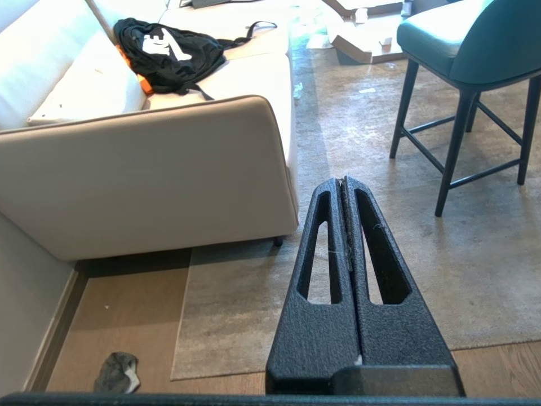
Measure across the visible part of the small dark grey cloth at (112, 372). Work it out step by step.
Real size ≈ 11.1 cm
Edges: (99, 372), (137, 372)
Size in the image = 137 - 99 = 38 px
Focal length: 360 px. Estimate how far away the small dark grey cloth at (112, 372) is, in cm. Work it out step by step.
Distance = focal length · real size / size in the image = 360 · 11.1 / 38 = 105.2 cm
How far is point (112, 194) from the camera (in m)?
1.03
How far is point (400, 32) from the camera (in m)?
1.18
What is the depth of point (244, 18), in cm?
187.0
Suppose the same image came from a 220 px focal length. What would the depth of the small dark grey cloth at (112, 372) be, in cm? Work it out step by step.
Distance = focal length · real size / size in the image = 220 · 11.1 / 38 = 64.3 cm
